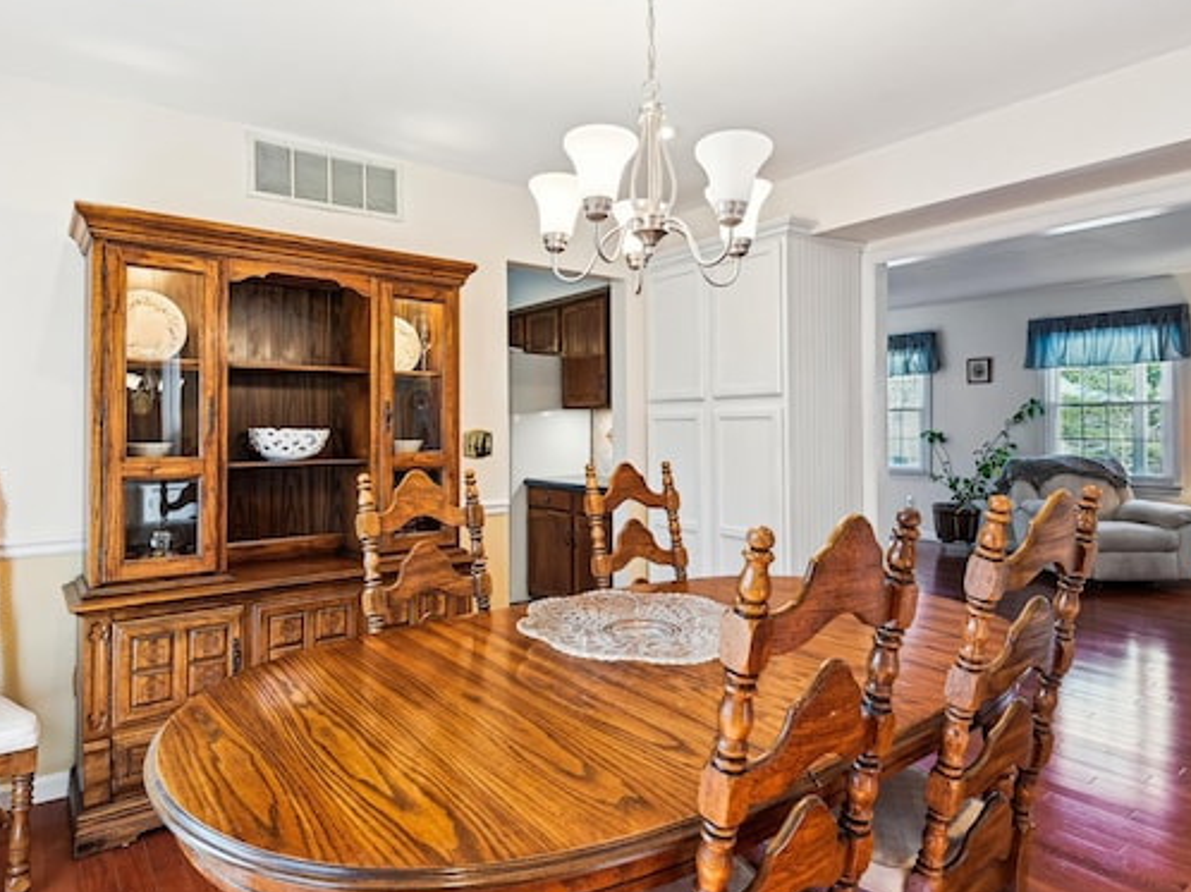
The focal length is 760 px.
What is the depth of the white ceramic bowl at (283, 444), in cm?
299.6
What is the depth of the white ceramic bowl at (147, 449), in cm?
254.6
